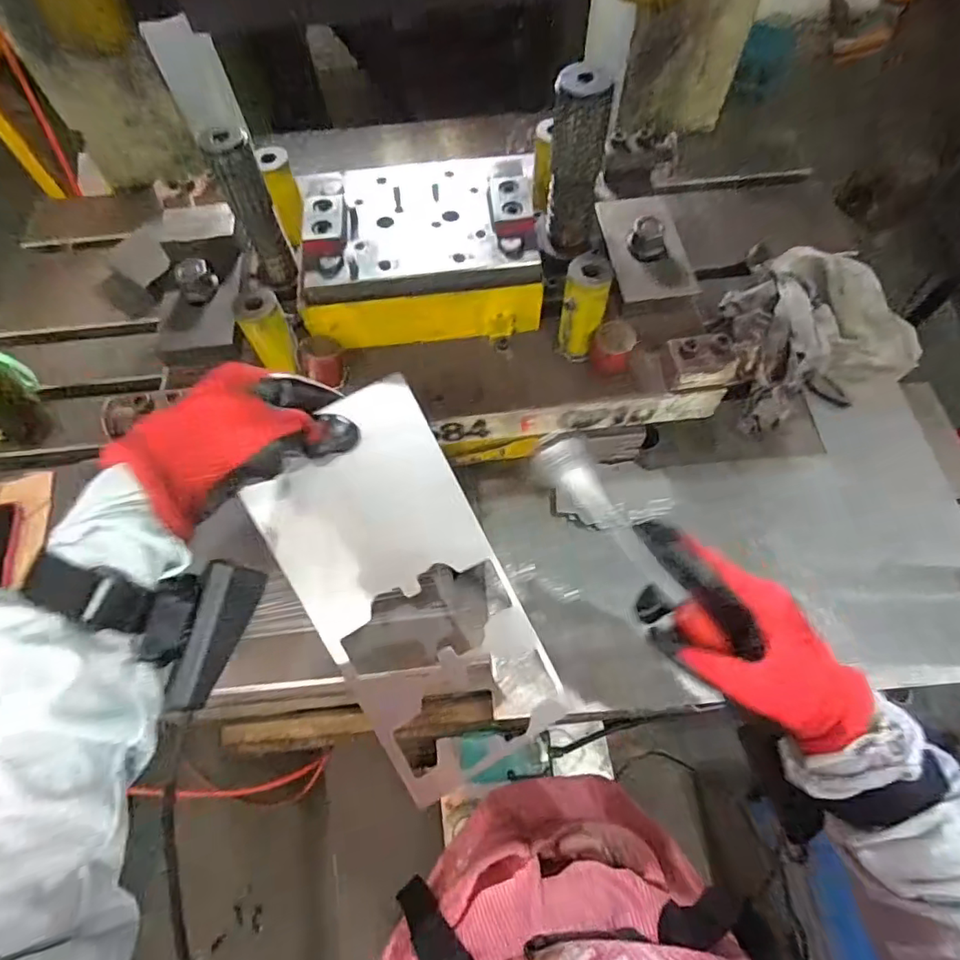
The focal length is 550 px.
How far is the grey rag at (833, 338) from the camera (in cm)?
69.0
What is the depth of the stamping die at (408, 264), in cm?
55.8
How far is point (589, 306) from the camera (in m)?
0.51
